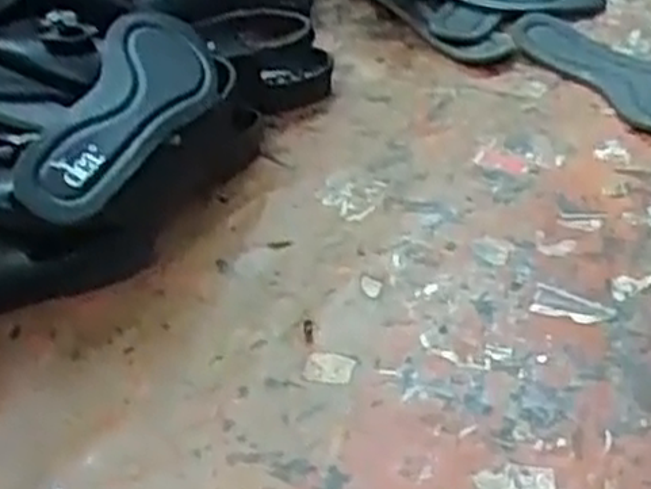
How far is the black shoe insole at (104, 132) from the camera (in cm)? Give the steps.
Edges: (18, 202), (196, 34)
True size ~ 15.6 cm
Size in pixels = sqrt((196 - 18)**2 + (202 - 34)**2) = 245 px
Focal length ~ 980 px
Distance from the camera = focal length * true size / size in pixels = 980 * 15.6 / 245 = 62.4 cm
